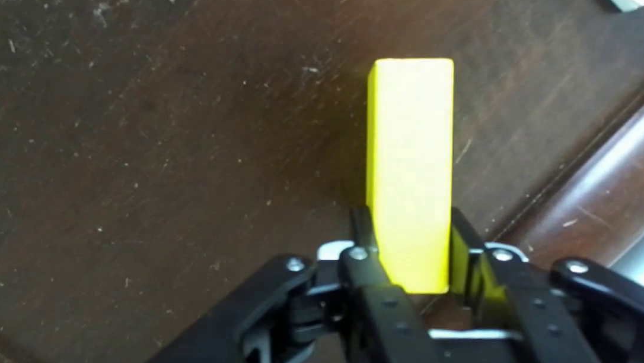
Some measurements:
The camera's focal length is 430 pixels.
Operator: Which of the point at (8, 164) and the point at (442, 265) is at the greater distance from the camera? Tell me briefly.
Robot: The point at (8, 164) lies farther out.
Operator: What distance separates the point at (13, 272) from the camera, in m? Tell me briefly.
Robot: 0.207 m, roughly.
Operator: 0.04 m: is the point at (461, 362) farther than that from the camera? (yes/no)
Robot: yes
Operator: From the camera's point of view, is the point at (333, 200) more than 0.11 m away? (yes/no)
Robot: yes
Operator: how far is the point at (82, 127) from the point at (461, 362) in real life
[m] Tell me briefly.
Robot: They're about 0.182 m apart.
Operator: Is the point at (307, 246) more distant from the camera than 0.1 m? (yes/no)
Robot: yes
Operator: the depth at the point at (82, 127), in m? Tell me briefly.
Robot: Depth: 0.194 m.
